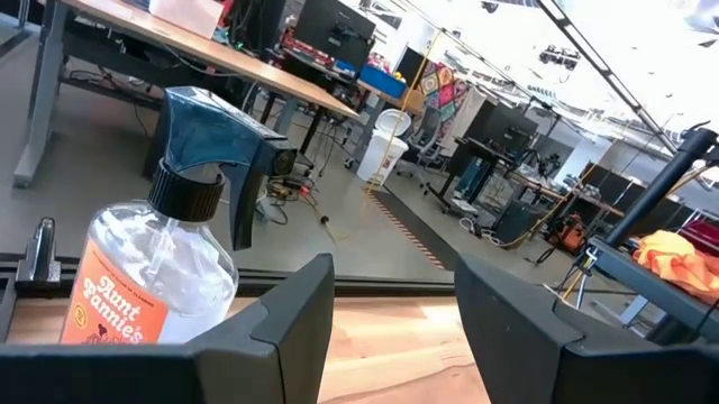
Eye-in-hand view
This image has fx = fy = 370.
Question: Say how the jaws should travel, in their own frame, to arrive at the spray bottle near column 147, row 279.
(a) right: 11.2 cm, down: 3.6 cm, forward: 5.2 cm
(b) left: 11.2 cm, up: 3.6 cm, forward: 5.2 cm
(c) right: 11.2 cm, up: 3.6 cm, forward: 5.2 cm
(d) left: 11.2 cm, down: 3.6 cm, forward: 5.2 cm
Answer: (d)

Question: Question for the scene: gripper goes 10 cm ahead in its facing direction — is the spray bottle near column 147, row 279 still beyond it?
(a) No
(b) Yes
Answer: (a)

